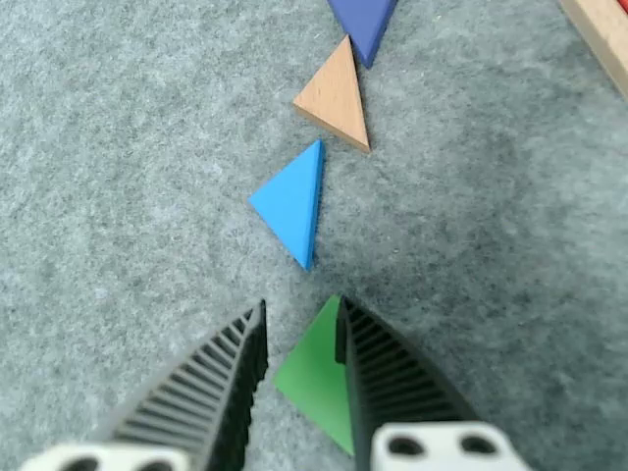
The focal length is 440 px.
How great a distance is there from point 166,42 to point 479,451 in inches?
6.92

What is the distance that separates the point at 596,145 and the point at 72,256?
0.179 m

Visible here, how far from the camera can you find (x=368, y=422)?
8.1cm

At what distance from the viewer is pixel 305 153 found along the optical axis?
14.4 cm

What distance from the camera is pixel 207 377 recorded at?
9.3 cm

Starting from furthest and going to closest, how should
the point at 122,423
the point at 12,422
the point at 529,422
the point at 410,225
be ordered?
the point at 12,422 → the point at 410,225 → the point at 529,422 → the point at 122,423

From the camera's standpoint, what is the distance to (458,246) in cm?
13.0

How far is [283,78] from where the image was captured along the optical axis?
0.521ft

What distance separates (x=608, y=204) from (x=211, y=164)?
124mm

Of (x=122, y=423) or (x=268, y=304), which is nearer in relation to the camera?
(x=122, y=423)

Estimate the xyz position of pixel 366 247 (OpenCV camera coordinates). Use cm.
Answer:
(1.7, 0.4, 13.7)

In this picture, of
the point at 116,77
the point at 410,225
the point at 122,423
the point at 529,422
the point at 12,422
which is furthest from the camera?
the point at 116,77

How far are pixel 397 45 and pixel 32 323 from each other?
16.6 cm

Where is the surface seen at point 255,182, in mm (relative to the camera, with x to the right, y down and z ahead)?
(-20, -19, 153)

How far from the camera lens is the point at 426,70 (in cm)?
14.4

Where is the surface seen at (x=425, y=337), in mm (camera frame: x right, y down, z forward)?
(32, 29, 127)

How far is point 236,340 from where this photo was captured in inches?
4.27

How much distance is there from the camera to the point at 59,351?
0.161 m

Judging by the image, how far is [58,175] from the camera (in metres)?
0.179

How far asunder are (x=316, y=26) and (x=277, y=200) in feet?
0.218

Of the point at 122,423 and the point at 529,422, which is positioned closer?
the point at 122,423
